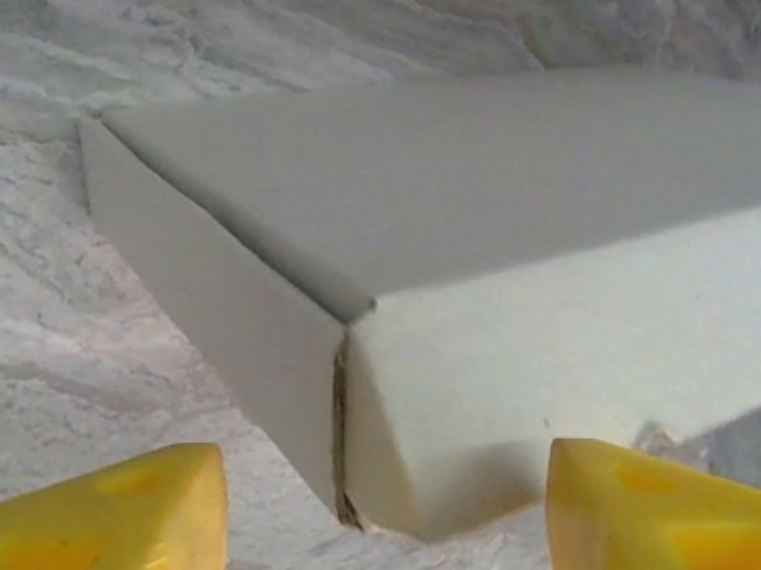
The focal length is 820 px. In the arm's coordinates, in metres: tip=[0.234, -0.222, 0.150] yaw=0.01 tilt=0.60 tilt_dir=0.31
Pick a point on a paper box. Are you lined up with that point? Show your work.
Paper box: at (570, 218)
Where the gripper would land, going straight down: (333, 438)
Error right in the picture: about 0.046 m
Error up in the picture: about 0.018 m
Picture right, in the arm's axes = (cos(yaw), sin(yaw)) = (cos(0.01), sin(0.01)) = (1.000, 0.010)
Picture up, in the arm's axes = (-sin(yaw), cos(yaw)) = (-0.010, 1.000)
Move = error right * picture right + error up * picture up = 0.046 * (1.000, 0.010) + 0.018 * (-0.010, 1.000) = (0.046, 0.018) m
Target = tip + move = (0.234, -0.222) + (0.046, 0.018) = (0.280, -0.204) m
Distance to move = sqrt(0.046^2 + 0.018^2) = 0.049 m
Lined up (within 0.02 m)? 0.049 >= 0.02, so no
